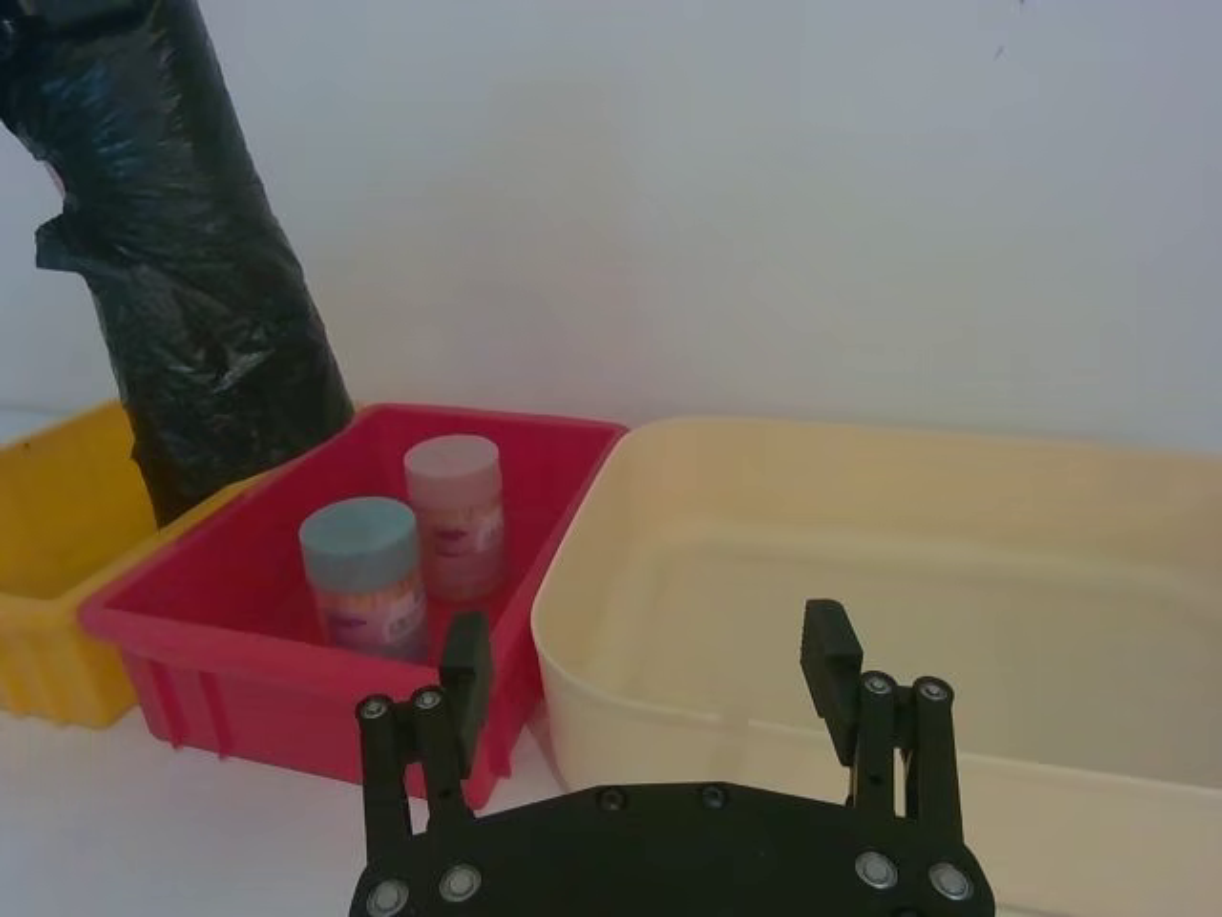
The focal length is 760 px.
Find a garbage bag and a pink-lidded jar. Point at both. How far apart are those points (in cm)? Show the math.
Garbage bag: pixel (231, 386), depth ~ 20.7 cm
Pink-lidded jar: pixel (451, 469), depth ~ 38.3 cm
Difference in the image plane ~ 3.5 cm
Depth difference = 38.3 - 20.7 = 17.6 cm
Distance = sqrt(difference in the image plane**2 + depth difference**2) = sqrt(3.5**2 + 17.6**2) = 17.9 cm
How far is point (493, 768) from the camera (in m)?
0.305
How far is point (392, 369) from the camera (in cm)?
57.0
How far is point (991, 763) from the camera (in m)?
0.218
